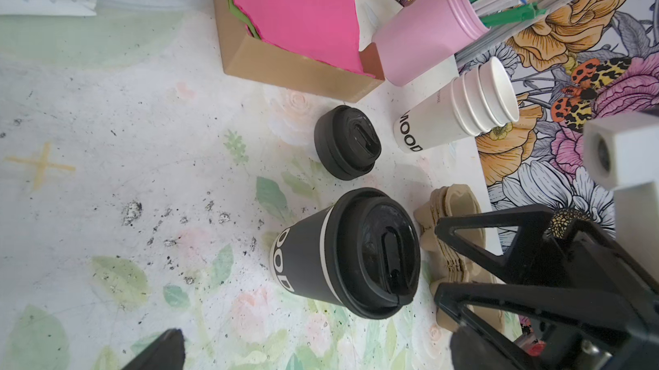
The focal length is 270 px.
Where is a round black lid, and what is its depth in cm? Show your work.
Location: (346, 138)
Endpoints: (331, 110), (361, 175)
Size in the image = √((361 - 331)² + (175 - 110)²) = 72 px
Real size ≈ 8.4 cm
Distance = focal length · real size / size in the image = 270 · 8.4 / 72 = 31.5 cm
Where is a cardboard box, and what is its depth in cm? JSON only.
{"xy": [254, 60], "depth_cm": 27.5}
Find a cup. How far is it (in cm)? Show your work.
Location: (346, 256)
Endpoints: (332, 302), (371, 188)
Size in the image = √((371 - 332)² + (302 - 188)²) = 120 px
Real size ≈ 8.1 cm
Distance = focal length · real size / size in the image = 270 · 8.1 / 120 = 18.2 cm
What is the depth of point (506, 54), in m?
0.759
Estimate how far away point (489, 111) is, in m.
0.358
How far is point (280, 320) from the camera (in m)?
0.260
